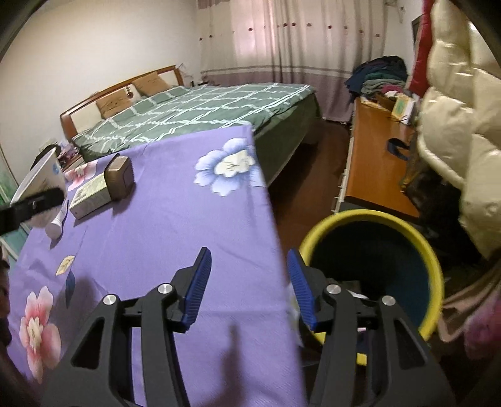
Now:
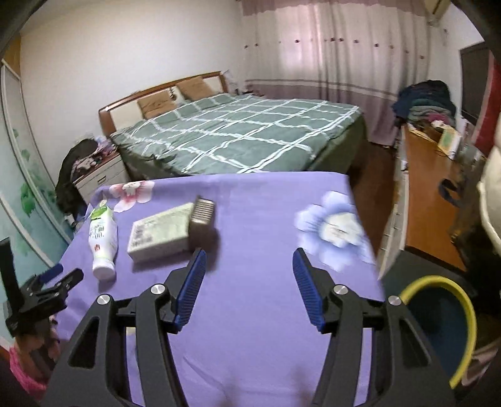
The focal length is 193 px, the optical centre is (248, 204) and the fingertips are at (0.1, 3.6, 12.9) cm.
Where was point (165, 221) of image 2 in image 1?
[97, 181]
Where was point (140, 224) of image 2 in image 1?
[81, 189]
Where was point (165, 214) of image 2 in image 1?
[98, 177]
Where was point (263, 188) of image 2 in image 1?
[177, 146]
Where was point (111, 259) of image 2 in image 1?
[60, 220]
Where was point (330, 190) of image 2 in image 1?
[233, 138]
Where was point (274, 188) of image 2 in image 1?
[185, 144]
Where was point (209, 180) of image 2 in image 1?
[137, 149]
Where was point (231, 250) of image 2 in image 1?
[143, 194]
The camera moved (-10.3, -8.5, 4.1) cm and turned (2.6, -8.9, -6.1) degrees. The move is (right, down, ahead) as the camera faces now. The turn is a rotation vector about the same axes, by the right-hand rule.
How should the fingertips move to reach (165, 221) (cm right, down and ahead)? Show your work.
Match in image 1: (97, 181)
Lens distortion: too large to triangulate
Estimated depth ≈ 28.0 cm
Right of the camera ≈ -12.9 cm
Down from the camera ≈ 2.5 cm
Offset = (right, down, depth) - fingertips = (-12.9, 2.5, 28.0) - (0.1, 3.6, 12.9) = (-13.0, -1.1, 15.1) cm
Between the fingers? no
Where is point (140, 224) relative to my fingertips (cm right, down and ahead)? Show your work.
Match in image 1: (81, 189)
Lens distortion: too large to triangulate
Estimated depth ≈ 28.5 cm
Right of the camera ≈ -18.0 cm
Down from the camera ≈ 3.4 cm
Offset = (right, down, depth) - fingertips = (-18.0, 3.4, 28.5) - (0.1, 3.6, 12.9) = (-18.1, -0.2, 15.6) cm
Between the fingers? no
